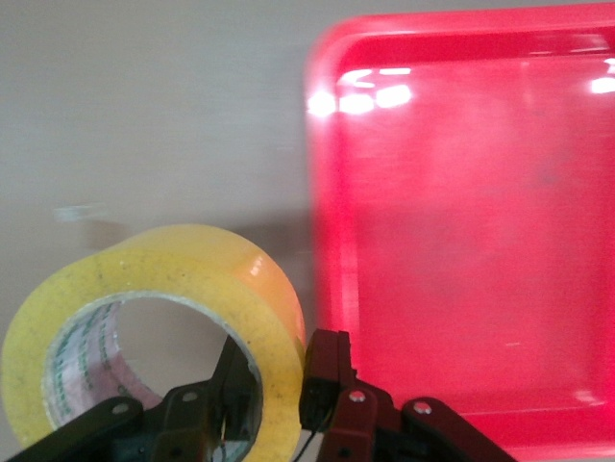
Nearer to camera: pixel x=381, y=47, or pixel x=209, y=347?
The nearer to the camera, of pixel x=381, y=47 and pixel x=209, y=347, is pixel x=381, y=47.
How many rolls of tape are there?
Just one.
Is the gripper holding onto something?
Yes, it is.
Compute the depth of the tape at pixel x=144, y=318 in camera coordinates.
Measured from the camera, the tape at pixel x=144, y=318 is 298 millimeters away.
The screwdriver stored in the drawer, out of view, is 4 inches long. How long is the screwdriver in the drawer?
4 inches.
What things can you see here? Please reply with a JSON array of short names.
["roll of tape", "tray", "gripper", "table surface"]
